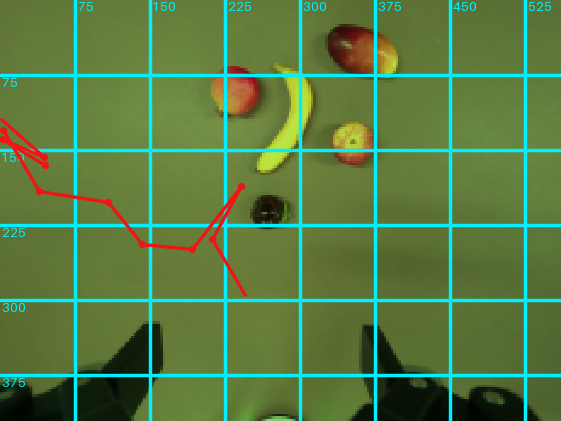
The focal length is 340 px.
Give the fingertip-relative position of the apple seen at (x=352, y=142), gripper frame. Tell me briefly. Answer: The move is 4.8 inches to the right, 5.6 inches up and 15.6 inches forward.
